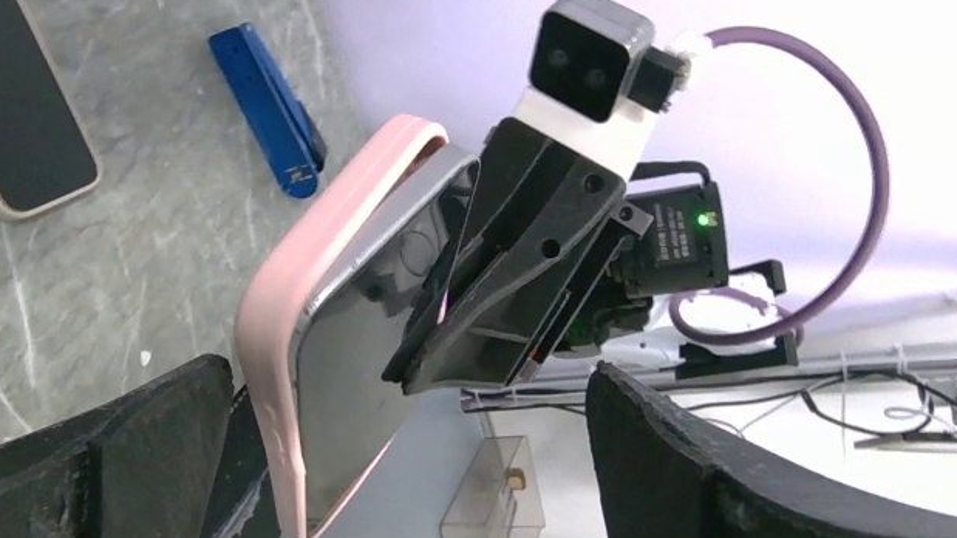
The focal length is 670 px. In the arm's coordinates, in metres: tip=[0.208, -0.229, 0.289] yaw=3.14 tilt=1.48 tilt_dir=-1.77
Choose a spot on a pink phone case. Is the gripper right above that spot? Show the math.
Pink phone case: pixel (408, 139)
Spot straight below the gripper: (336, 380)
Offset right in the image: about -0.022 m (as if seen from straight overhead; perspective puts the point's pixel right of the landing spot)
Offset up in the image: about 0.045 m
Image right, in the arm's axes = (cos(yaw), sin(yaw)) = (cos(3.14), sin(3.14)) = (-1.000, 0.002)
Image up, in the arm's axes = (-sin(yaw), cos(yaw)) = (-0.002, -1.000)
Move = offset right * image right + offset up * image up = -0.022 * (-1.000, 0.002) + 0.045 * (-0.002, -1.000) = (0.022, -0.045) m
Target = tip + move = (0.208, -0.229) + (0.022, -0.045) = (0.230, -0.274) m
Length of the move = sqrt(0.022^2 + (-0.045)^2) = 0.050 m
Lined up (within 0.02 m)? 0.050 >= 0.02, so no
